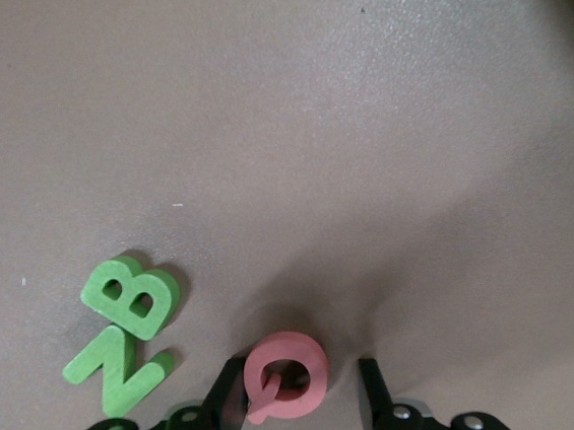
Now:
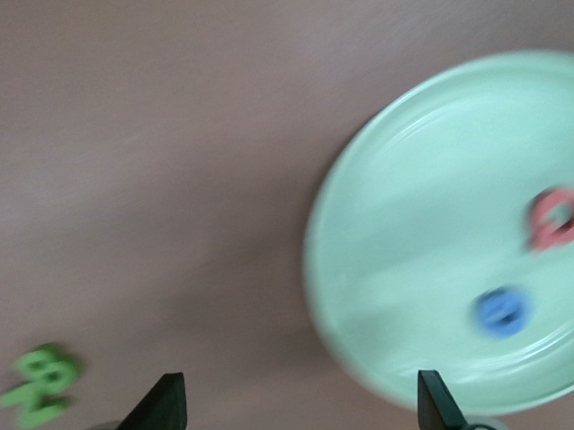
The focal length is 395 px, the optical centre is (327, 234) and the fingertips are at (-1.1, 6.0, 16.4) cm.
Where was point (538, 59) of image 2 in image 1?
out of view
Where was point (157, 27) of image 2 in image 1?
out of view
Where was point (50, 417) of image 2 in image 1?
[151, 387]
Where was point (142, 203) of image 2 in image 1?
out of view
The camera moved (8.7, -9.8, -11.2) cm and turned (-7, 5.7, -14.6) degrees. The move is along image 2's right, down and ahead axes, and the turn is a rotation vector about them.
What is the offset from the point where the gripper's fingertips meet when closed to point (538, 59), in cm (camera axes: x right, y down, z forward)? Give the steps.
In image 1: out of view, so can't triangulate
Depth by eye: about 17.5 cm
Right of the camera: about 9.5 cm
Down from the camera: about -7.9 cm
Offset = (right, down, depth) - fingertips = (9.5, -7.9, 17.5) - (-1.1, 6.0, 16.4) = (10.6, -13.9, 1.1) cm
Would the fingertips close on that exact spot? no
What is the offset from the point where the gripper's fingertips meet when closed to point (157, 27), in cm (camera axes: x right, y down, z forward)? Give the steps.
In image 1: out of view, so can't triangulate
Depth by eye: about 19.5 cm
Right of the camera: about -8.5 cm
Down from the camera: about -10.4 cm
Offset = (right, down, depth) - fingertips = (-8.5, -10.4, 19.5) - (-1.1, 6.0, 16.4) = (-7.4, -16.4, 3.1) cm
Would the fingertips close on that exact spot? no
